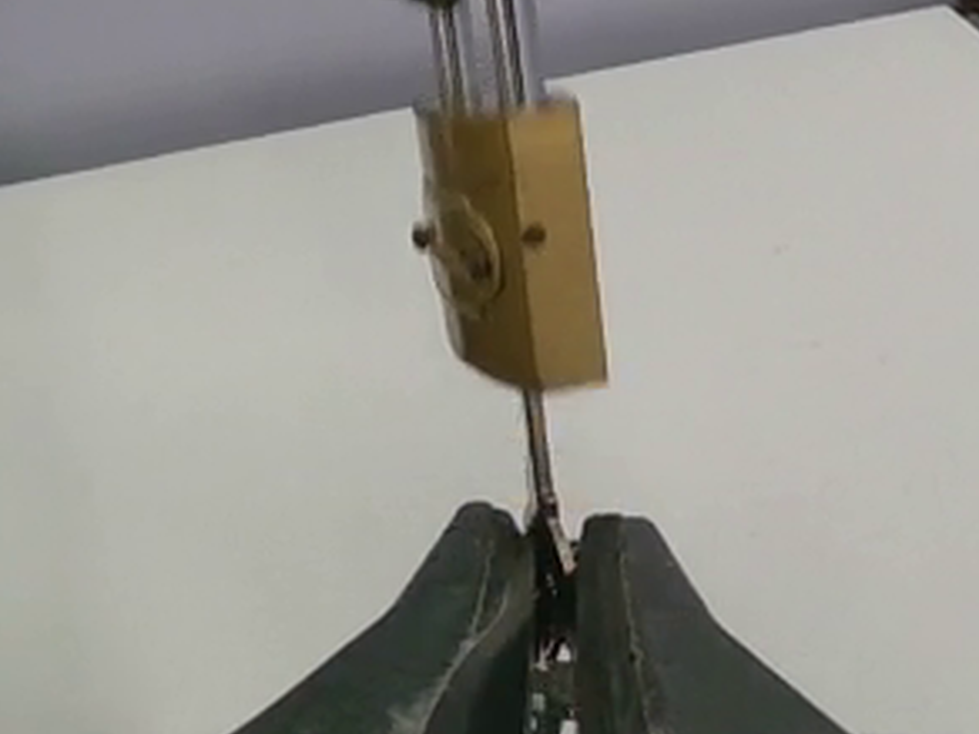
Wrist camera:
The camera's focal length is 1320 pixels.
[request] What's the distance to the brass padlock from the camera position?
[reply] 12.1 centimeters
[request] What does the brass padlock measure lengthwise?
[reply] 2.6 centimeters
